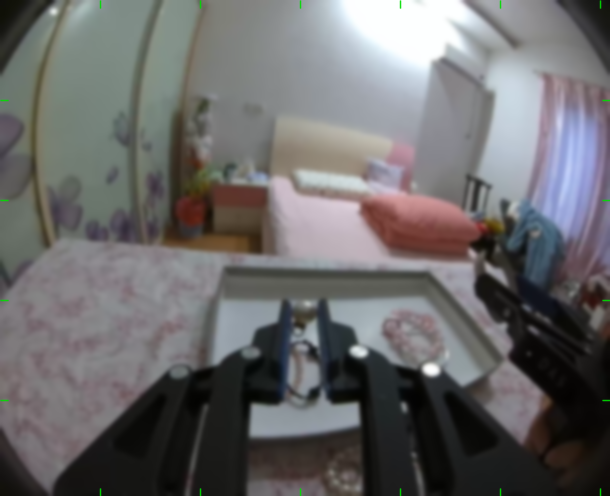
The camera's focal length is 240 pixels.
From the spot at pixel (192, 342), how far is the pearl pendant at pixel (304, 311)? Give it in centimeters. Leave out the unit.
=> 15.4
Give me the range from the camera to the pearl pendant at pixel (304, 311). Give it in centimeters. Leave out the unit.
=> 12.9
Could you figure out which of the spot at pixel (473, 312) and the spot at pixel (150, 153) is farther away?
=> spot at pixel (150, 153)
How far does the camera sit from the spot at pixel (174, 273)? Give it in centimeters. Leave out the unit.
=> 29.9
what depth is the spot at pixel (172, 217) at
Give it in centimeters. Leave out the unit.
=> 190.4
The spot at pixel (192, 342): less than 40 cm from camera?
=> Yes
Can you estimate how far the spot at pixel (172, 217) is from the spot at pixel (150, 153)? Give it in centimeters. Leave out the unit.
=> 74.2
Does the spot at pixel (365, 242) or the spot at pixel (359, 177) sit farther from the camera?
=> spot at pixel (359, 177)
